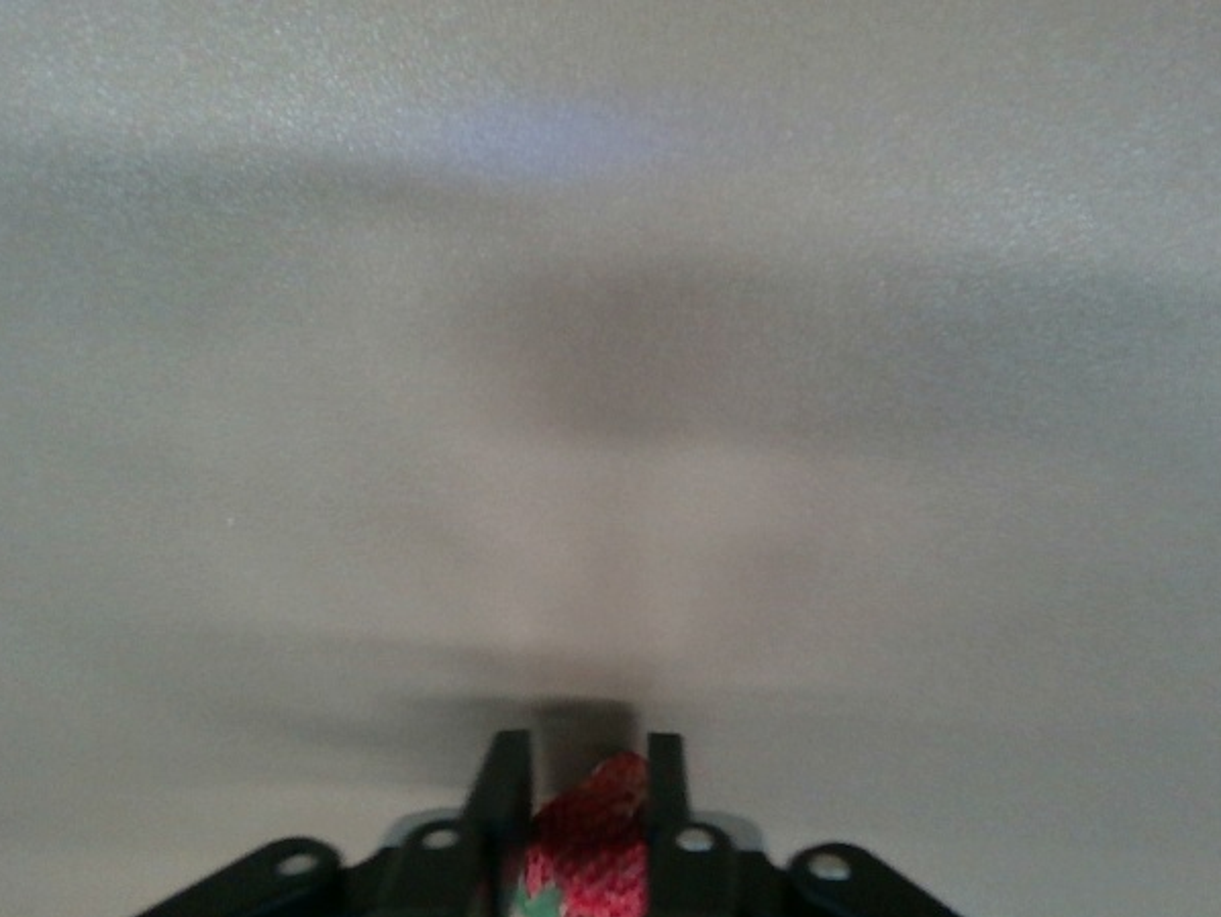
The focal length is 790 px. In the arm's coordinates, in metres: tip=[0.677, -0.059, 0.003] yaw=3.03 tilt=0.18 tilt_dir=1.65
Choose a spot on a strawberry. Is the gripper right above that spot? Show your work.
Strawberry: at (587, 852)
Going straight down, the gripper lands at: (592, 781)
Gap right in the picture ≈ 0.000 m
Gap up in the picture ≈ 0.002 m
Picture right, in the arm's axes = (cos(yaw), sin(yaw)) = (cos(3.03), sin(3.03)) = (-0.994, 0.111)
Picture up, in the arm's axes = (-sin(yaw), cos(yaw)) = (-0.111, -0.994)
Move = gap right * picture right + gap up * picture up = 0.000 * (-0.994, 0.111) + 0.002 * (-0.111, -0.994) = (0.000, -0.002) m
Goal = tip + move = (0.677, -0.059) + (0.000, -0.002) = (0.677, -0.061) m
Length of the move = sqrt(0.000^2 + (-0.002)^2) = 0.002 m
Lined up (within 0.02 m)? 0.002 < 0.02, so yes
